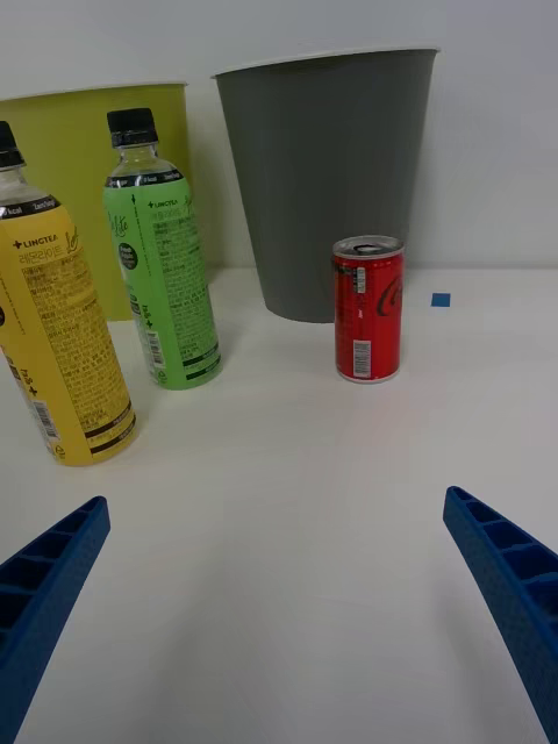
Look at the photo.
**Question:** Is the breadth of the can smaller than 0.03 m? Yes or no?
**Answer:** No

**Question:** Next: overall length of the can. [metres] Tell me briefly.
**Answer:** Around 0.112 m long.

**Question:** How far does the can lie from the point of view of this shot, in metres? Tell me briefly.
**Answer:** Looks like 0.328 m.

